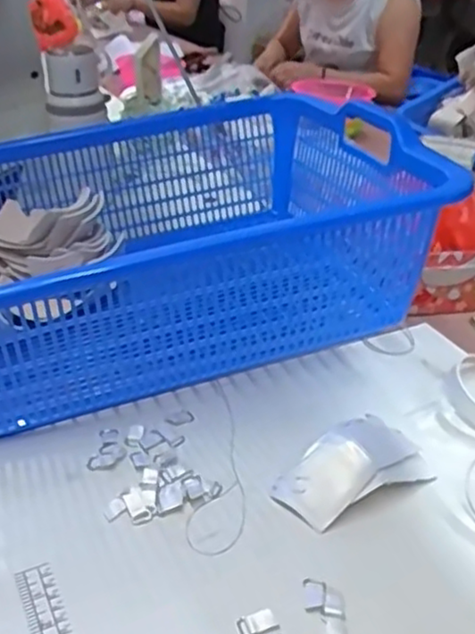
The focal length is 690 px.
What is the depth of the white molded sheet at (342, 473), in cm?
57.2
